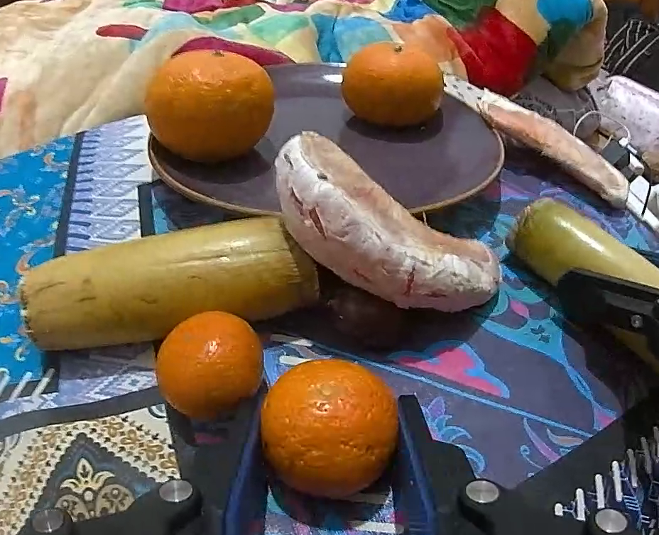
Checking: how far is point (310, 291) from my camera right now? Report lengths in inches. 5.7 inches
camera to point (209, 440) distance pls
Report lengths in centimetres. 12.2 centimetres
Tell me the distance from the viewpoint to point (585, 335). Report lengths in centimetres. 16.0 centimetres
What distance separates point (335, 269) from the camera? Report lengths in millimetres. 136 millimetres
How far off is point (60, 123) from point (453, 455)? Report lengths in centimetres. 48.2 centimetres
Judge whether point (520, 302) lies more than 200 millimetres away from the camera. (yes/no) no
